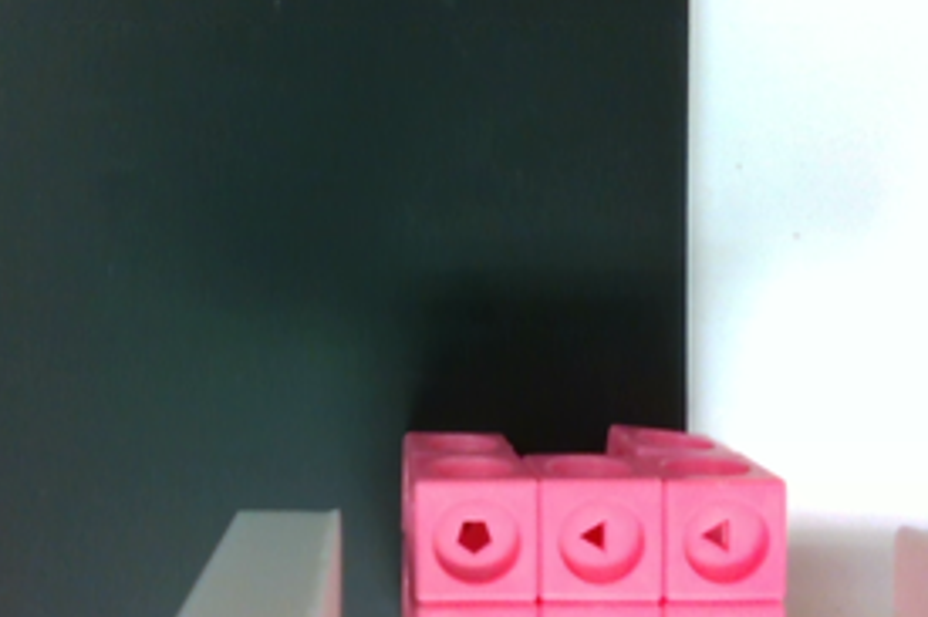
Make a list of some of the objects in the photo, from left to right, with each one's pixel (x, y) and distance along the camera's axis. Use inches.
1. pink plastic cube: [416, 443], 7.6 in
2. pink plastic cube: [474, 517], 6.5 in
3. pink plastic cube: [598, 514], 6.5 in
4. pink plastic cube: [622, 439], 7.6 in
5. pink plastic cube: [723, 514], 6.5 in

